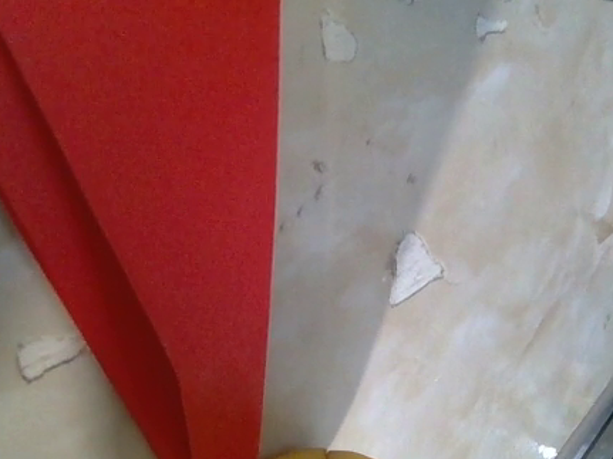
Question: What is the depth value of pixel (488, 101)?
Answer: 11.0 centimetres

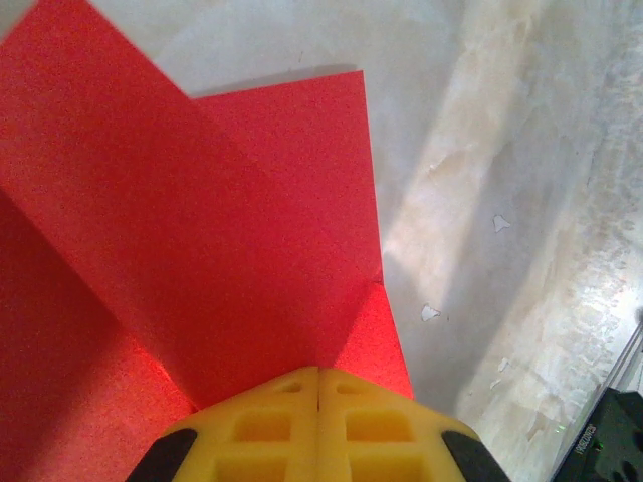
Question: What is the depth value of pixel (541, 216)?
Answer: 18.1 centimetres

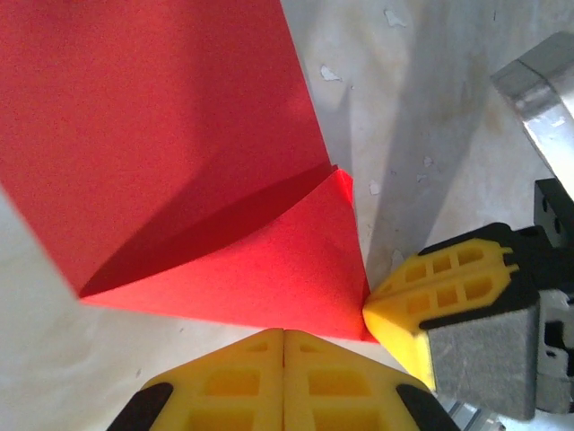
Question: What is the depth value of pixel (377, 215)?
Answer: 16.5 centimetres

